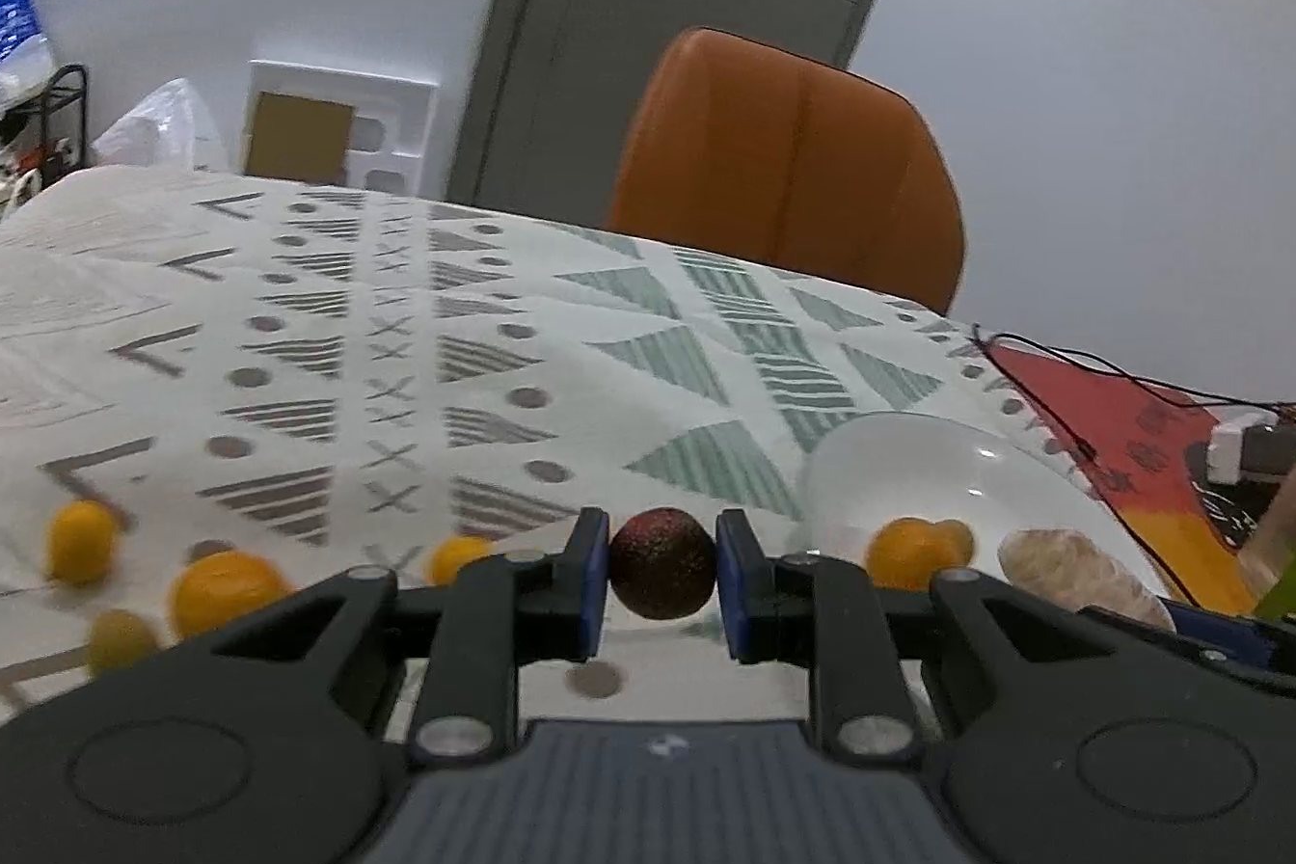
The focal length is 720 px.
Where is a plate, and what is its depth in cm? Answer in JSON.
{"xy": [878, 468], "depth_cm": 31.3}
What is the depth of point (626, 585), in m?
0.130
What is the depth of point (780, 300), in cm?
50.9
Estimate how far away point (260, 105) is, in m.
1.360
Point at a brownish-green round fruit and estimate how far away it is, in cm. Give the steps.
Location: (660, 554)
Edge pixels: (662, 508), (662, 619)
Span in the image = 619 - 508 = 111 px
Actual span ~ 2.2 cm
Distance = focal length * actual span / span in the image = 720 * 2.2 / 111 = 14.3 cm
